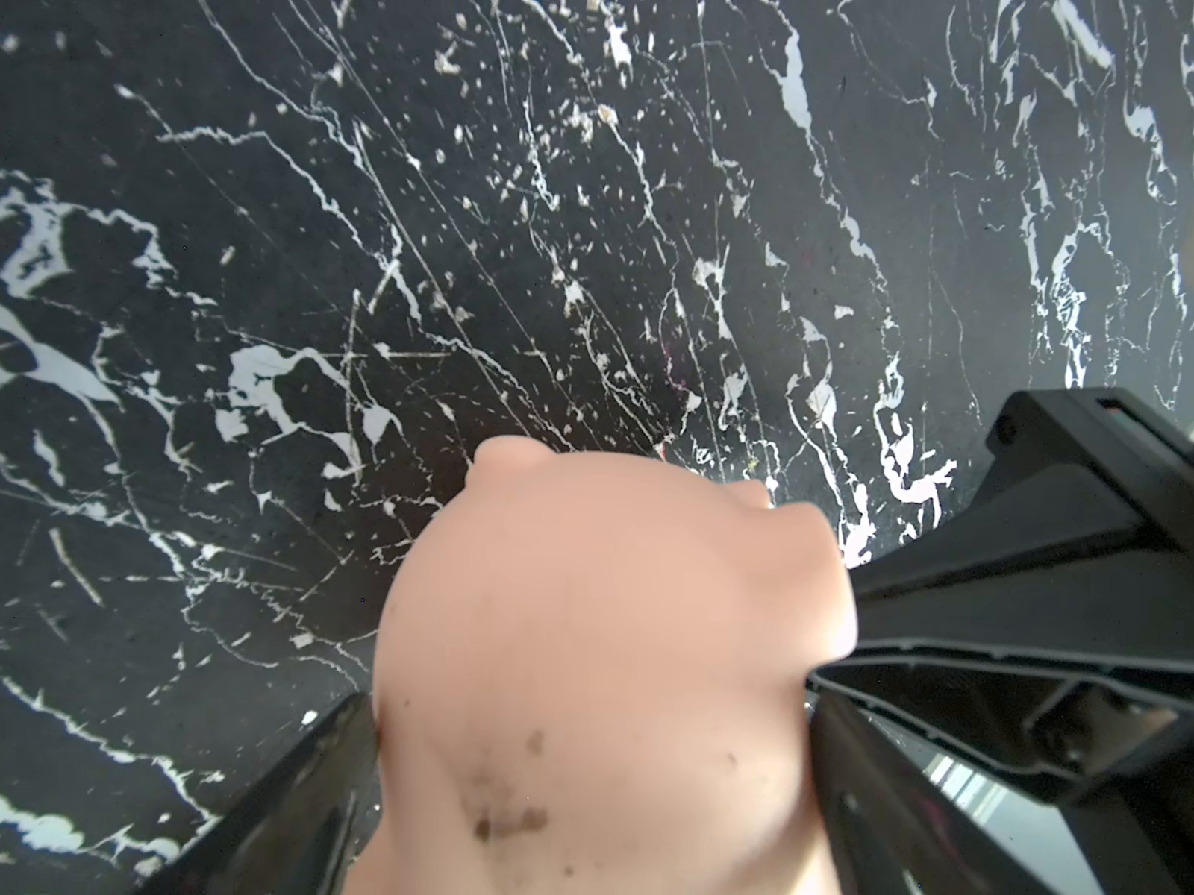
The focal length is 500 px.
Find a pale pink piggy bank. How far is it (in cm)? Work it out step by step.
Position in the image: (615, 610)
Edges: (375, 661), (803, 691)
Span in the image = √((803 − 375)² + (691 − 661)²) = 429 px
Physical span ≈ 7.5 cm
Depth = focal length × physical span ÷ span in the image = 500 × 7.5 ÷ 429 = 8.7 cm
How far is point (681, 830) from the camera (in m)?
0.075
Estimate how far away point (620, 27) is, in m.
0.143
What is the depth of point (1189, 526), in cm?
9.9
